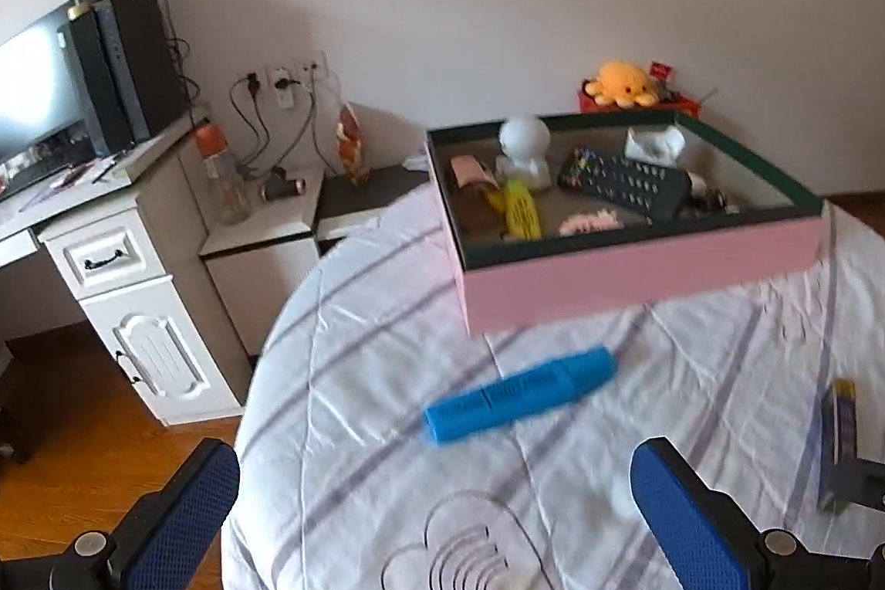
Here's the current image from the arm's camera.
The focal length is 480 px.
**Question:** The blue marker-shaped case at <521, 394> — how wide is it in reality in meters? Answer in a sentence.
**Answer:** The estimated width of the blue marker-shaped case at <521, 394> is 0.024 m.

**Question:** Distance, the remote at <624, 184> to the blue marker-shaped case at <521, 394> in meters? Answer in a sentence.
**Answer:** Taking depth into account, the remote at <624, 184> and the blue marker-shaped case at <521, 394> are 0.212 m apart.

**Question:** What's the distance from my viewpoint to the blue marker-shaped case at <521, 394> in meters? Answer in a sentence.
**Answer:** The range from the camera to the blue marker-shaped case at <521, 394> is 0.229 m.

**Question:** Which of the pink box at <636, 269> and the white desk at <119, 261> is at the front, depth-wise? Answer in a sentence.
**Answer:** Of the pink box at <636, 269> and the white desk at <119, 261>, the one in front from the camera's view is the pink box.

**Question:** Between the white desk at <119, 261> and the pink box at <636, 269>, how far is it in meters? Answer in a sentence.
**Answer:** The distance separating the pink box at <636, 269> and the white desk at <119, 261> is roughly 0.998 m.

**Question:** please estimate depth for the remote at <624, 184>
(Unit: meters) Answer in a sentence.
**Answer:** The camera sees the remote at <624, 184> at a depth of 0.346 m.

